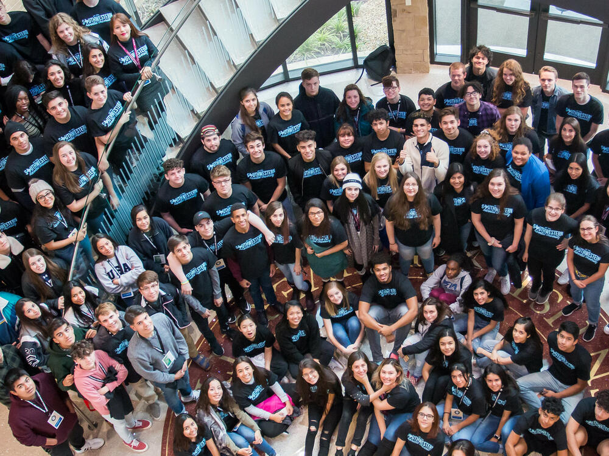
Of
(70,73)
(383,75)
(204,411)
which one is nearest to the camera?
(204,411)

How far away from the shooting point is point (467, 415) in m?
5.50

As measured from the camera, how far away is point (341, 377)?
5684 mm

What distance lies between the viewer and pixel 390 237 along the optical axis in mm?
6553

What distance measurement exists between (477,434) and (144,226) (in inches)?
130

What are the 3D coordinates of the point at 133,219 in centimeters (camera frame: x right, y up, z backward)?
(-148, 7, -604)

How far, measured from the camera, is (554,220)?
5.69 m

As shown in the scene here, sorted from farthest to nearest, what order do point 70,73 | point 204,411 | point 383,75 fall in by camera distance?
point 383,75 → point 70,73 → point 204,411

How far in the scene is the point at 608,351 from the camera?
20.0 ft

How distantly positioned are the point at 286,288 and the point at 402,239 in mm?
1564

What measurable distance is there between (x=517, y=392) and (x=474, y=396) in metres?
0.36

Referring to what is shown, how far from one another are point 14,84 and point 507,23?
21.6ft

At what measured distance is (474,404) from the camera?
5326mm

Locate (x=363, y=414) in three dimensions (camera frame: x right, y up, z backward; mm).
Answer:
(502, -1587, -5732)

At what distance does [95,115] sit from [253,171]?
150cm

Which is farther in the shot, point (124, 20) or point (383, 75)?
point (383, 75)

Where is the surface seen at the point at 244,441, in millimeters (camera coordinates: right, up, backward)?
(-496, -1783, -5710)

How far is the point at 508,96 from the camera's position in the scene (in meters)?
7.04

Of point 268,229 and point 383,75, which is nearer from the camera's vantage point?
point 268,229

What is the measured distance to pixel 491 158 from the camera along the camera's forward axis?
245 inches

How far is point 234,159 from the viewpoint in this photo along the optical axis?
269 inches

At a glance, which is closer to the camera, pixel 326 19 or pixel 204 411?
pixel 204 411

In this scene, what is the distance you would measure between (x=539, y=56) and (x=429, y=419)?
257 inches
